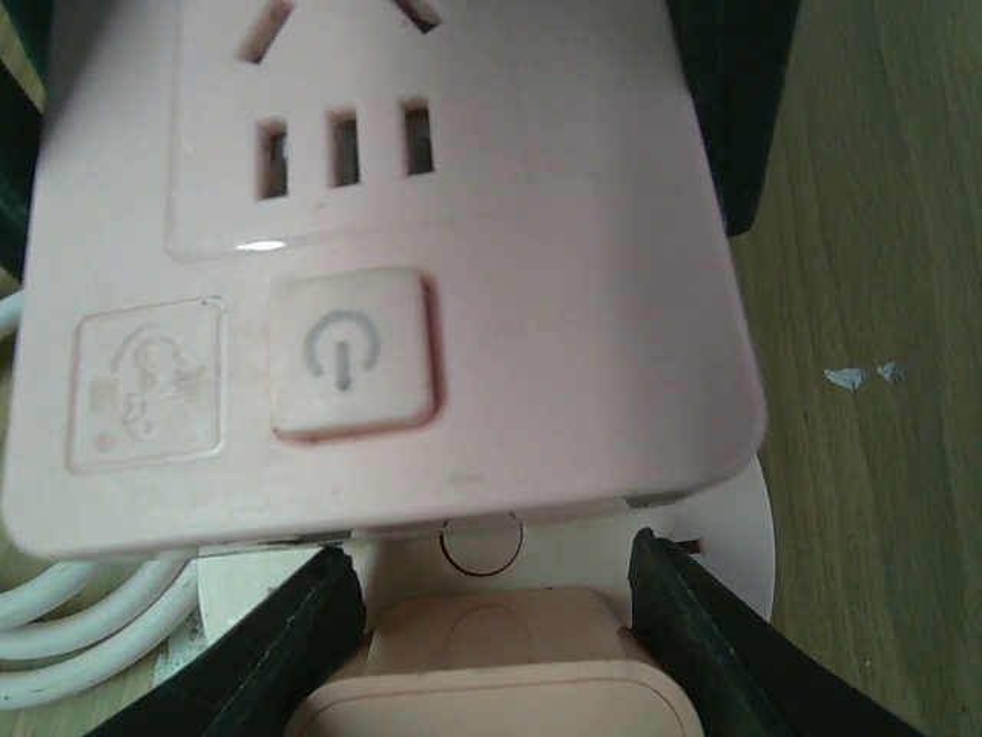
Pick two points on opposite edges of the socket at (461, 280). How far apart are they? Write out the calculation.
Physical span ≈ 5.9 cm
Endpoints: (23, 280), (735, 280)
Apparent span = 735 - 23 = 712 px
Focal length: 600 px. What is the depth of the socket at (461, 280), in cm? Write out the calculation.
Distance from the camera = focal length × physical span / apparent span = 600 × 5.9 / 712 = 5.0 cm
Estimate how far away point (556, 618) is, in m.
0.079
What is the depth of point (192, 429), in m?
0.045
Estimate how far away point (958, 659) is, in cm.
12.3
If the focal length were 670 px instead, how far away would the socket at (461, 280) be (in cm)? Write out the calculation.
Distance from the camera = focal length × physical span / apparent span = 670 × 5.9 / 712 = 5.6 cm
